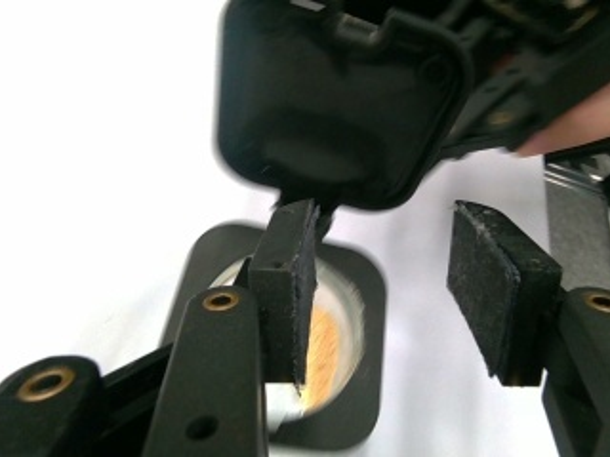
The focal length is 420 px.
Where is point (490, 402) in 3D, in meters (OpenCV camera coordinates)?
(0.105, 0.099, 0.224)

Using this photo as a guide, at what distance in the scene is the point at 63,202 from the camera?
23.9 cm

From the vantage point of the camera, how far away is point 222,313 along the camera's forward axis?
0.235 feet

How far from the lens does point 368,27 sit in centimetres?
11.2

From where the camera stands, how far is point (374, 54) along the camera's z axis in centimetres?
11.3

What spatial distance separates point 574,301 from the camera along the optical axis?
6.6 cm

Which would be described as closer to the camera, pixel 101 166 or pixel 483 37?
pixel 483 37

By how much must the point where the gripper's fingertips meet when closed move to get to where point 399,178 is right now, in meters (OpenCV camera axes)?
(0.013, -0.020, 0.033)

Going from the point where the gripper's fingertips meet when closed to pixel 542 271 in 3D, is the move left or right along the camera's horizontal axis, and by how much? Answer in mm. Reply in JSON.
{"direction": "right", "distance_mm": 21}

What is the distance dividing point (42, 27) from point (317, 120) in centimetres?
26.5

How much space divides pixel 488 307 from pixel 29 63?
1.032 ft

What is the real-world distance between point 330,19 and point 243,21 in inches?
0.93

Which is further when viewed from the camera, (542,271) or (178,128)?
(178,128)

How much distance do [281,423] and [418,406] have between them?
11.7 cm

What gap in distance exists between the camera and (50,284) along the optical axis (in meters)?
0.22

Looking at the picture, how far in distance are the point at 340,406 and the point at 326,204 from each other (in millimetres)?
72

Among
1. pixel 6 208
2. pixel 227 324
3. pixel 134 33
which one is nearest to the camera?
pixel 227 324

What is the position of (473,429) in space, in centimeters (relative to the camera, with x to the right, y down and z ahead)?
(9.1, 10.9, 21.5)

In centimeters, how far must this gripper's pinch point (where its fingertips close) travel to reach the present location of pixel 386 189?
4.2

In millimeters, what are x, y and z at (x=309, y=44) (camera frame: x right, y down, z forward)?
(2, -51, 115)

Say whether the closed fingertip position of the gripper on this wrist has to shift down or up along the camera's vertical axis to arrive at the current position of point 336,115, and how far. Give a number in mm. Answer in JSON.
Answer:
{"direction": "up", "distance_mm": 37}

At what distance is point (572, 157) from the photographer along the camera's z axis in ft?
4.04

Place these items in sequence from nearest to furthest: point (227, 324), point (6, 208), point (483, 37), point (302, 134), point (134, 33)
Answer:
1. point (227, 324)
2. point (302, 134)
3. point (483, 37)
4. point (6, 208)
5. point (134, 33)

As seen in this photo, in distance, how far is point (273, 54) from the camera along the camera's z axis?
11.8 centimetres

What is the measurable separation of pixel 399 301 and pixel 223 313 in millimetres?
187

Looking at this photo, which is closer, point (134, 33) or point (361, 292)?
point (361, 292)

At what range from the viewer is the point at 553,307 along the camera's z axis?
7.1cm
